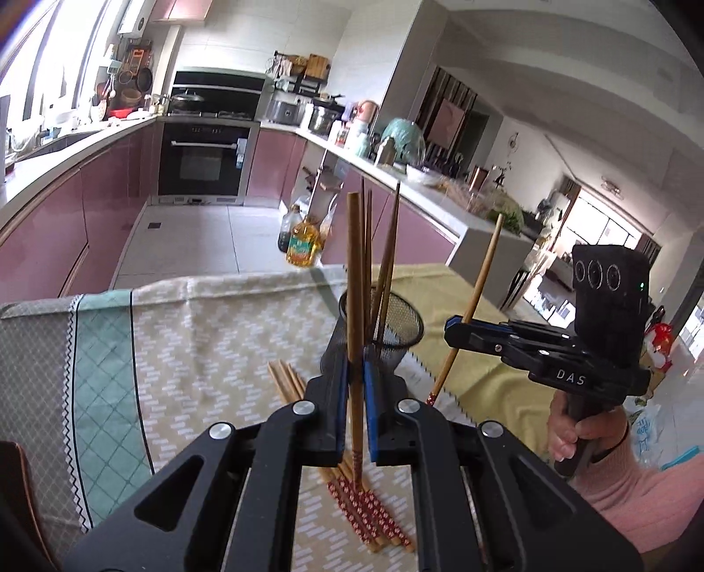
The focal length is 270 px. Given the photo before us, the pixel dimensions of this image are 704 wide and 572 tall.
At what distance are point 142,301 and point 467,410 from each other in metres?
0.43

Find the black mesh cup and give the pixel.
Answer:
(396, 327)

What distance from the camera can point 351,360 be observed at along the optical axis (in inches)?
4.51

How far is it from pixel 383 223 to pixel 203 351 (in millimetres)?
985

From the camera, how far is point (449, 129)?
3.31m

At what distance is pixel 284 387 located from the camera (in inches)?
10.34

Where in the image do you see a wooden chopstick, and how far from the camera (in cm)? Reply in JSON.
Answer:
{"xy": [354, 281], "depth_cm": 11.5}

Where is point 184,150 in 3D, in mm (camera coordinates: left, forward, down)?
(1356, 1660, -1075)

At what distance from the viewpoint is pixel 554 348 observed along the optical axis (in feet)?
0.46

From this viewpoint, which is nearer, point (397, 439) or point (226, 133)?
point (397, 439)

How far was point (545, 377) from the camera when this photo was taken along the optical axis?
127mm

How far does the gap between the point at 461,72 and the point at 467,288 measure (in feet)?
12.30

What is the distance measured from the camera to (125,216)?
1.18 metres

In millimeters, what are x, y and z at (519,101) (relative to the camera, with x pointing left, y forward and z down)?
(-2442, 2721, -2696)

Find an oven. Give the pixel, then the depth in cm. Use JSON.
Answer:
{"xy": [203, 158], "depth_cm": 179.7}

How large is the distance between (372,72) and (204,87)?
146.6 cm

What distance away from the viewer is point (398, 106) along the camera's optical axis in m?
1.61

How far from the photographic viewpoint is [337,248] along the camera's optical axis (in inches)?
60.40

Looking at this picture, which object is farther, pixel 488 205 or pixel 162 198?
pixel 162 198

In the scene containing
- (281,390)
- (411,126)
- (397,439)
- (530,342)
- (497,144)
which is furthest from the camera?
(497,144)

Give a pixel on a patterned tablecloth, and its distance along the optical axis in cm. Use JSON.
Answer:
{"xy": [198, 334], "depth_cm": 26.9}
